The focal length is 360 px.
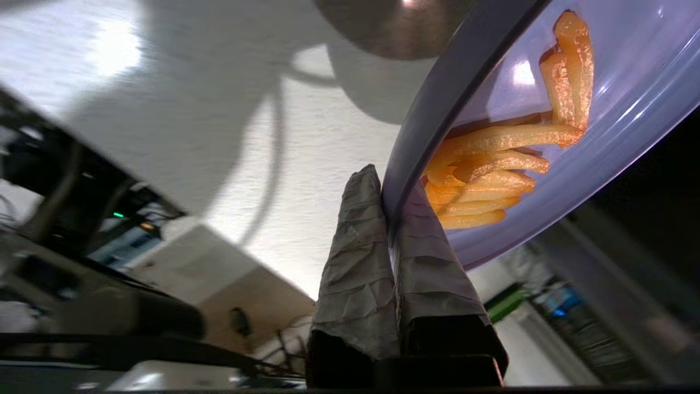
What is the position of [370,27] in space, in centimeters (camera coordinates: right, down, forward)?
(1.1, -10.4, 21.2)

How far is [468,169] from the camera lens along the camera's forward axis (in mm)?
157

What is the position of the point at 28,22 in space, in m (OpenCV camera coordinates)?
(-0.127, -0.071, 0.139)

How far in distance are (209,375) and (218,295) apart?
1.292 metres

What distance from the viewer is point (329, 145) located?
268 mm

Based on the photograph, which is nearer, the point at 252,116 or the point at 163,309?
the point at 252,116

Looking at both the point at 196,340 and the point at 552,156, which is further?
the point at 196,340

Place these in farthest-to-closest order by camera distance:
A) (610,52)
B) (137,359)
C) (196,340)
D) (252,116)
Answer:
(196,340) > (137,359) > (252,116) > (610,52)

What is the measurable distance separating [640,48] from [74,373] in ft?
1.759

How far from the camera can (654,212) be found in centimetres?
23.5

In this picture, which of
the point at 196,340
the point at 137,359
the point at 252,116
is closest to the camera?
the point at 252,116

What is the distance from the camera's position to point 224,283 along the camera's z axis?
168.4 cm

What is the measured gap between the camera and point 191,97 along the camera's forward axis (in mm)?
192

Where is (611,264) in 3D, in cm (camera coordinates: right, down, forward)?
(18.1, 4.3, 24.8)

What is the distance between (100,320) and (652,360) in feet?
2.181

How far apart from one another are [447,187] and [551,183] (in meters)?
0.095

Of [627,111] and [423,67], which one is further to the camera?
[423,67]

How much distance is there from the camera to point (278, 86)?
0.212 meters

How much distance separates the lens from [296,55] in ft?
0.666

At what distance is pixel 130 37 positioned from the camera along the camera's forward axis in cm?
15.8

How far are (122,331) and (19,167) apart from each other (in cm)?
50.6

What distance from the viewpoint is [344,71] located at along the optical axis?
8.92 inches

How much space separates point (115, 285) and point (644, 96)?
680 millimetres
